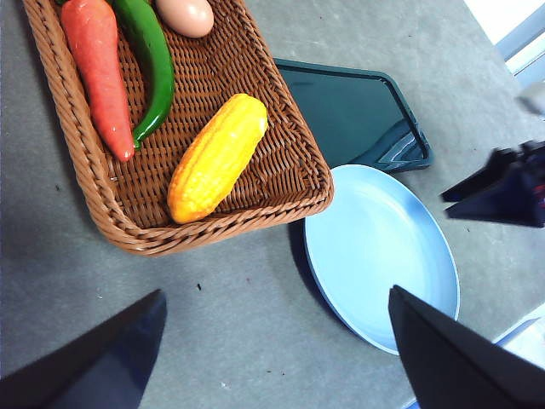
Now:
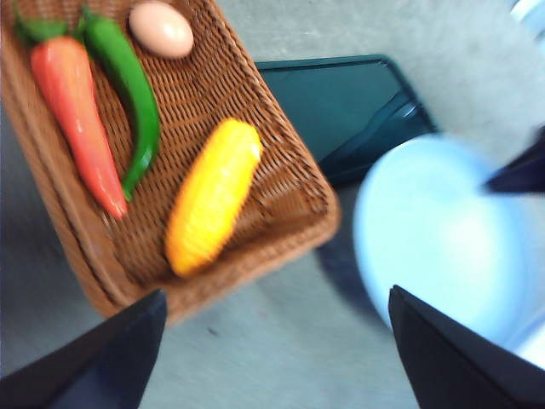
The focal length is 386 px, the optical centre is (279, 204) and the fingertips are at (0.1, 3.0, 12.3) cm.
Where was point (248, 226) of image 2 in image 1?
[246, 197]
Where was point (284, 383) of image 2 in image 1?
[262, 345]
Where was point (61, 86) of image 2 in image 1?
[88, 34]
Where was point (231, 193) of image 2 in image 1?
[236, 154]
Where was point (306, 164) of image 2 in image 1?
[309, 144]
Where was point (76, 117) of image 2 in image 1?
[98, 64]
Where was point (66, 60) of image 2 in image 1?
[96, 11]
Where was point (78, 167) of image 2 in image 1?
[93, 112]
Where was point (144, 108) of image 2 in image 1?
[161, 68]
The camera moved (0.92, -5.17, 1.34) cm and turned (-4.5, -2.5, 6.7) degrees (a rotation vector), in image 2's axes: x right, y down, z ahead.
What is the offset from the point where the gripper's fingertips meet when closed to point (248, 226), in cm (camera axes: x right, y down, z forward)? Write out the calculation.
Same point in image 1: (246, 197)
Lens distortion: small
Corrected for the turn = (246, 197) rotated by (4.5, 2.5, -6.7) degrees = (260, 170)
Shift in y = 170 - 226 = -56 px
Pixels from centre = 170 - 204 = -34 px
Depth = (focal length · move down - pixels from centre · move ahead) / shift = (386 · (-5.17) - (-34) · 1.34) / (-56) = (-1995.62 - (-45.56)) / (-56) = -1950.06 / (-56) = 34.8 cm
Right of the camera = (x - centre x) · depth / focal length = (248 - 279) · 34.8 / 386 = -2.8 cm
Down from the camera = (y - centre y) · depth / focal length = (226 - 204) · 34.8 / 386 = 2.0 cm
From the fingertips = (right, down, depth) - fingertips = (-2.8, 2.0, 34.8) - (0.1, 3.0, 12.3) = (-2.9, -1.0, 22.5) cm
Is that point where the fingertips would close? no
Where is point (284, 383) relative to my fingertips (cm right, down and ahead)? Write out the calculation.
Same point in image 1: (262, 345)
Lens distortion: small
Corrected for the turn = (262, 345) rotated by (4.5, 2.5, -6.7) degrees = (293, 312)
Shift in y = 312 - 383 = -71 px
Pixels from centre = 312 - 204 = 108 px
Depth = (focal length · move down - pixels from centre · move ahead) / shift = (386 · (-5.17) - 108 · 1.34) / (-71) = (-1995.62 - 144.72) / (-71) = -2140.34 / (-71) = 30.1 cm
Right of the camera ≈ 0.5 cm
Down from the camera ≈ 13.8 cm
From the fingertips = (right, down, depth) - fingertips = (0.5, 13.8, 30.1) - (0.1, 3.0, 12.3) = (0.4, 10.8, 17.8) cm
Is that point where the fingertips would close? no
